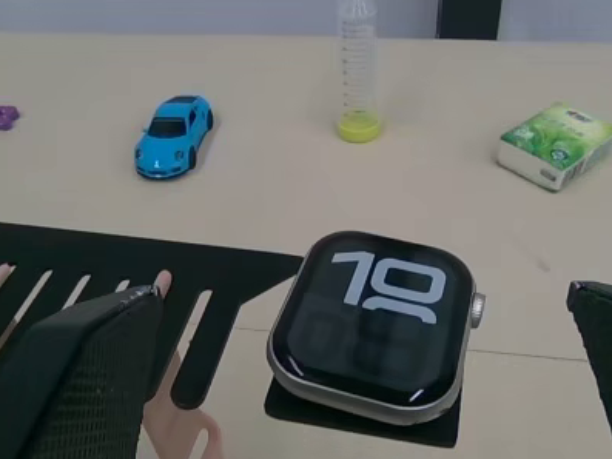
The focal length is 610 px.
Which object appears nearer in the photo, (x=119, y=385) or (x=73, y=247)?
(x=119, y=385)

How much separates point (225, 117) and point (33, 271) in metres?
0.418

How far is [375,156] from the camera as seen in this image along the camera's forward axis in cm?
49.2

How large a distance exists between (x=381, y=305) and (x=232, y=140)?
415mm

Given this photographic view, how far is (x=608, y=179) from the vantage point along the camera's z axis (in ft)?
1.487

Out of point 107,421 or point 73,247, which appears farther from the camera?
point 73,247

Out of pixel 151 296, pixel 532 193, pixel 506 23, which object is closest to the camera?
pixel 151 296

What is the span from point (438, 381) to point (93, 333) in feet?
0.194

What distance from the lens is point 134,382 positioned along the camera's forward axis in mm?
90

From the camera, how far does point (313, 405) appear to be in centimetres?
11.3

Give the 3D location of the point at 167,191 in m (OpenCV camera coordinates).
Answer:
(-0.106, -0.029, 0.467)

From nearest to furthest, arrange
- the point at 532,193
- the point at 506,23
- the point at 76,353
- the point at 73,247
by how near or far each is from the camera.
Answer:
the point at 76,353 → the point at 73,247 → the point at 532,193 → the point at 506,23

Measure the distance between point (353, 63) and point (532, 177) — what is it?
0.520 feet

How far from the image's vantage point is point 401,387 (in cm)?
10.5

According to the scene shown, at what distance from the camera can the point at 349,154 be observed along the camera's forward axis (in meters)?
0.493

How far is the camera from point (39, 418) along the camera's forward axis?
62mm

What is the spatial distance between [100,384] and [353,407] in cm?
4.7

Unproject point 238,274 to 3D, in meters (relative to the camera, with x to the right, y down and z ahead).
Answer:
(-0.016, 0.011, 0.141)

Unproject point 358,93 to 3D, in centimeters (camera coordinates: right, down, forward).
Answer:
(4.1, -10.7, 48.4)

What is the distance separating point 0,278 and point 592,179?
0.421 m

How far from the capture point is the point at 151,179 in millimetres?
481

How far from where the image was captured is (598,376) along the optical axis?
3.81 inches

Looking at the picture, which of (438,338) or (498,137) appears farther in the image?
(498,137)
